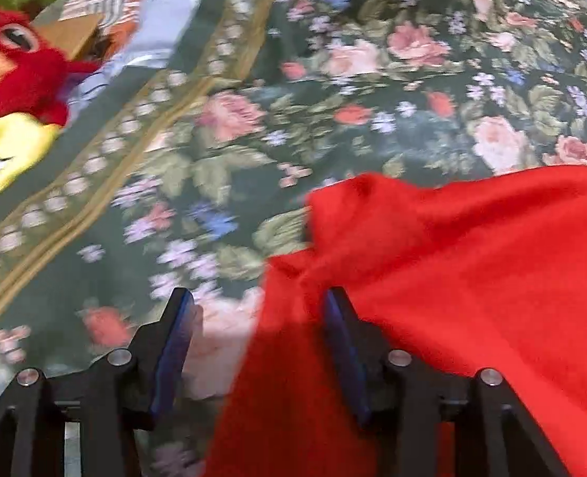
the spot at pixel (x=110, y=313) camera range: 4.8 inches
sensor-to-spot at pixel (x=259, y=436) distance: 3.8 inches
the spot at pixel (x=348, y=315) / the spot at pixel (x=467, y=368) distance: 1.8 inches
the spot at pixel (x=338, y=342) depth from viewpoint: 3.8 inches
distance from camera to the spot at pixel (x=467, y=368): 3.5 inches
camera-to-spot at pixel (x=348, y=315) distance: 3.9 inches
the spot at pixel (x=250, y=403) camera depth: 4.2 inches
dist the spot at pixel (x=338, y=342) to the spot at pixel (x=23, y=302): 4.8 inches
